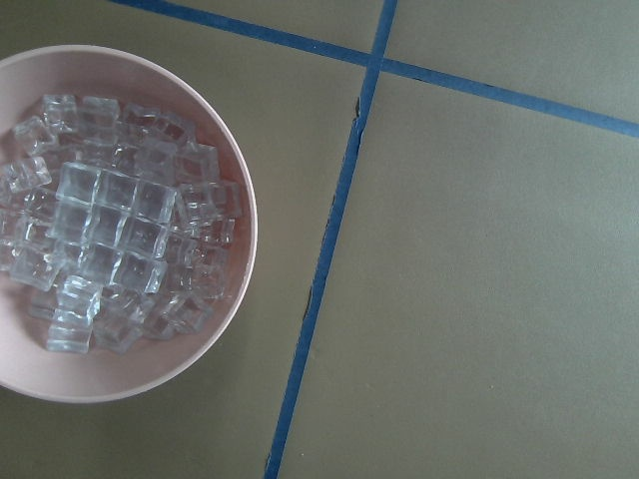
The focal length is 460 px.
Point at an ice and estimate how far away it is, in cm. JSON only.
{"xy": [32, 134], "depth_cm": 30.0}
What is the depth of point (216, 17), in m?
0.348
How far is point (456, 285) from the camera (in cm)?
35.8
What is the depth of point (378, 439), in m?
0.361
